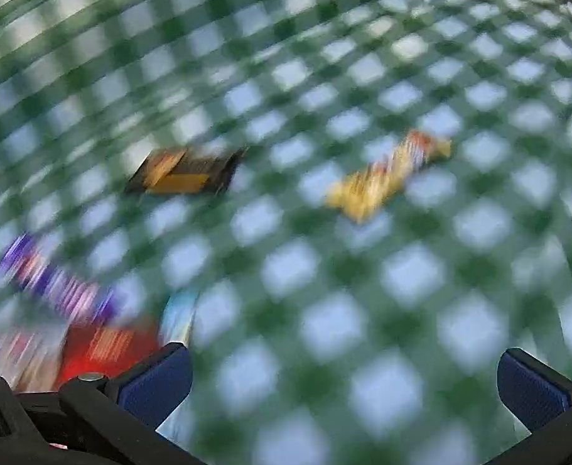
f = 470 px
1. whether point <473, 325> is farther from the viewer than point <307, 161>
no
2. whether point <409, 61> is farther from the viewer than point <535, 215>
yes
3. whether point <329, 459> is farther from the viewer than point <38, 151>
no
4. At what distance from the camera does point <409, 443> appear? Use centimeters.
Along the camera's viewing axis, point <409, 443> is 20 cm out.
